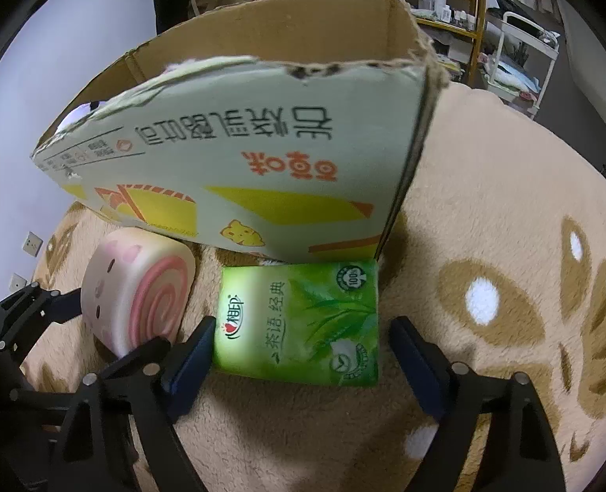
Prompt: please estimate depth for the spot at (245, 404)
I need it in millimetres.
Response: 106

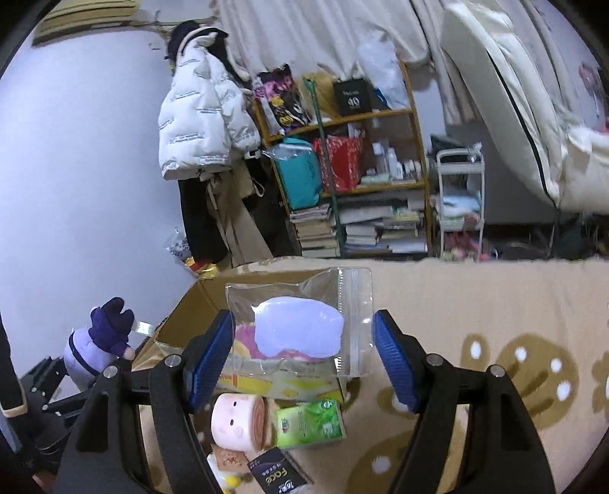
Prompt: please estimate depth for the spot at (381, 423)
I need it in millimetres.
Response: 208

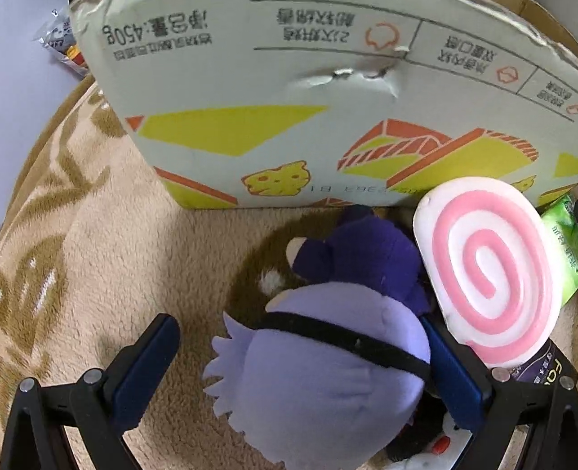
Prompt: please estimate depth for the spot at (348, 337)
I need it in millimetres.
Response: 74

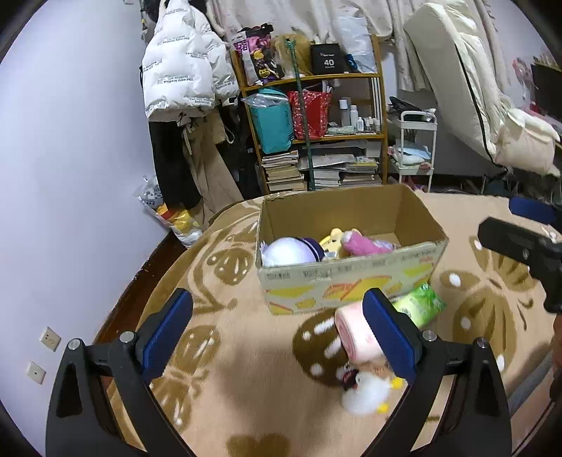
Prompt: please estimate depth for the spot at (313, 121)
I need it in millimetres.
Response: 962

